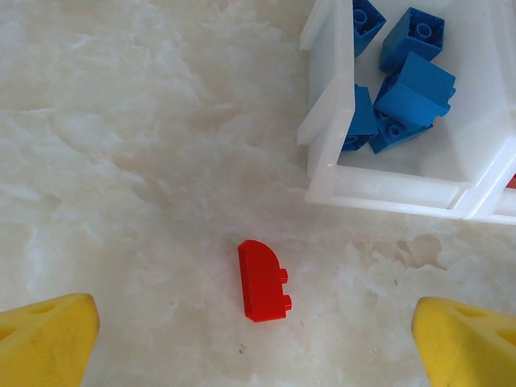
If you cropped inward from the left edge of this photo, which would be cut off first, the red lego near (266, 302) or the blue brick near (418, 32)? the red lego
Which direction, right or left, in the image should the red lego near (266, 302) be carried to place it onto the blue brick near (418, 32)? right
